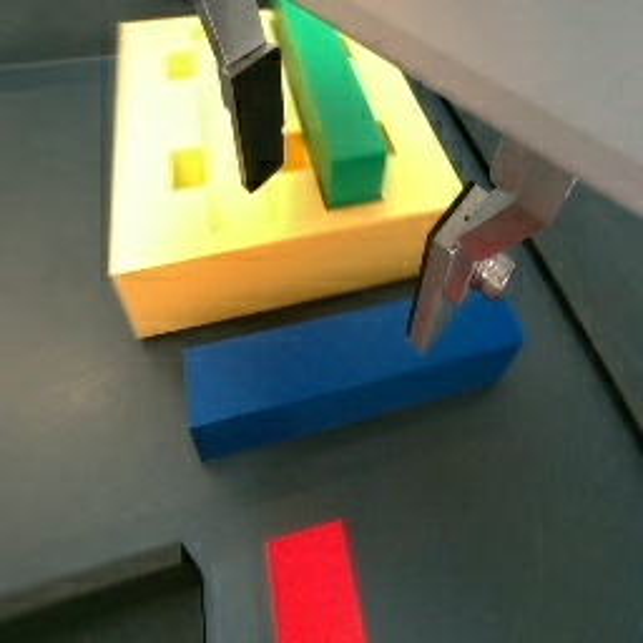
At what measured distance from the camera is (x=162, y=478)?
226mm

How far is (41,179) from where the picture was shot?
0.331 metres

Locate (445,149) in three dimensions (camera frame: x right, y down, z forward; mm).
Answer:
(127, -125, 378)

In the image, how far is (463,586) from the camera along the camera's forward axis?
0.208 m

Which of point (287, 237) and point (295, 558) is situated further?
point (287, 237)

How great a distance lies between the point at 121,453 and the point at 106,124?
0.258 m

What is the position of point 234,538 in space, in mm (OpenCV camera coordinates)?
(-43, 89, 213)

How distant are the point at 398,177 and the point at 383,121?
50 mm

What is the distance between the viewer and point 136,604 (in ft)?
0.610

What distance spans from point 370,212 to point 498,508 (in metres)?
0.156

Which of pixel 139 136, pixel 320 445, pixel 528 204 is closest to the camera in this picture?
pixel 528 204

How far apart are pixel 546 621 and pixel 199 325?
241 mm

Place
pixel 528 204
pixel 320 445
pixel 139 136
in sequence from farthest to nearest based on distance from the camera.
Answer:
pixel 139 136 > pixel 320 445 > pixel 528 204

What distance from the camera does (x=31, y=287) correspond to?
281 mm

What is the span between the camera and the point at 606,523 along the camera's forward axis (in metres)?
0.227

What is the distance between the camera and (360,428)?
24.6 centimetres

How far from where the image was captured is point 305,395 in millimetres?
213

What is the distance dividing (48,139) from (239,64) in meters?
0.299

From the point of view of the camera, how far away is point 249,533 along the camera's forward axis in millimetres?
215

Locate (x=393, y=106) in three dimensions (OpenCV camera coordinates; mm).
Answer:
(62, -128, 310)

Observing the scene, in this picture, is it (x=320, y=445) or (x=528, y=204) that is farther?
(x=320, y=445)

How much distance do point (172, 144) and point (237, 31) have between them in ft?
0.474

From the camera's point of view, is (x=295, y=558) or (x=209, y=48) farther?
(x=209, y=48)
